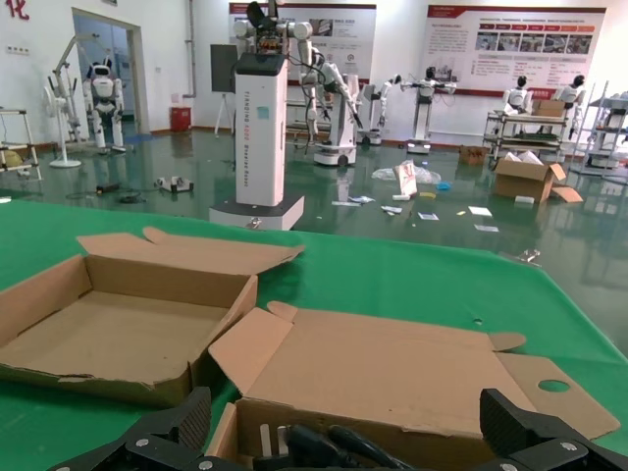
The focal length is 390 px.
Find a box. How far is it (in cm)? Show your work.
Position in the image: (399, 382)
Endpoints: (232, 381), (590, 396)
Span in pixels = √((590 − 232)² + (396 − 381)²) = 358 px
True span ≈ 30.1 cm
Distance from the camera = focal length × true span ÷ span in pixels = 390 × 30.1 ÷ 358 = 32.8 cm
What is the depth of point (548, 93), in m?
5.893
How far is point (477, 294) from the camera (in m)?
0.574
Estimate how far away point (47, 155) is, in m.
5.239
